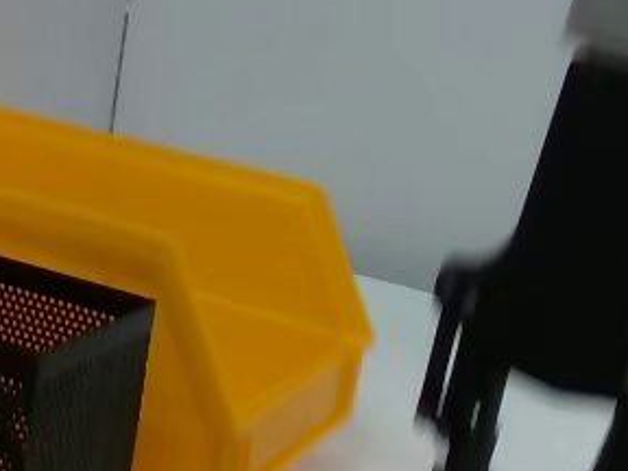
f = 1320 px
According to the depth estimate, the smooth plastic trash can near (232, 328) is 59.8 cm from the camera.
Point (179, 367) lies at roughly 46.4 cm from the camera.
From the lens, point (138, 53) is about 95.1 cm away.
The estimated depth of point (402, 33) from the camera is 91.4 cm.
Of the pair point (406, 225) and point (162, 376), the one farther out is point (406, 225).
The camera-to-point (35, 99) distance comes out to 84.1 cm.
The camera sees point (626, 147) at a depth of 36.9 cm.
